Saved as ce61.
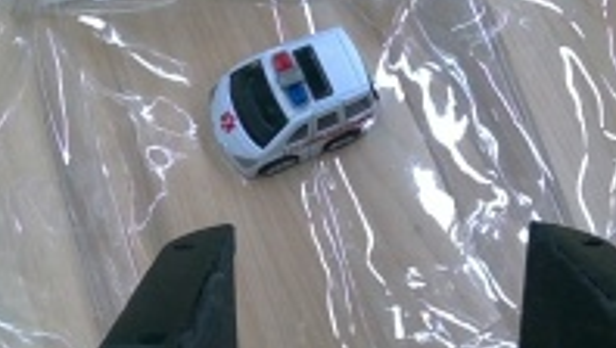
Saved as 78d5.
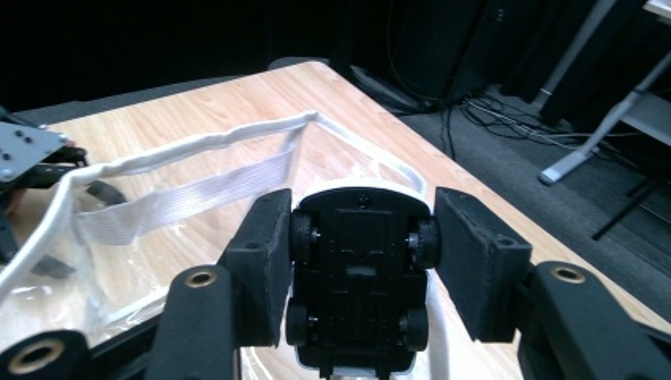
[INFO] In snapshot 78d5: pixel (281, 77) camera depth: 23.9 in
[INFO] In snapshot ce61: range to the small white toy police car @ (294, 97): 9.5 in
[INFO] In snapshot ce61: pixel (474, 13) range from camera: 12.1 in
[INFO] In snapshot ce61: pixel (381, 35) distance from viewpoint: 11.8 in
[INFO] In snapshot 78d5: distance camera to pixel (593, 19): 64.2 in
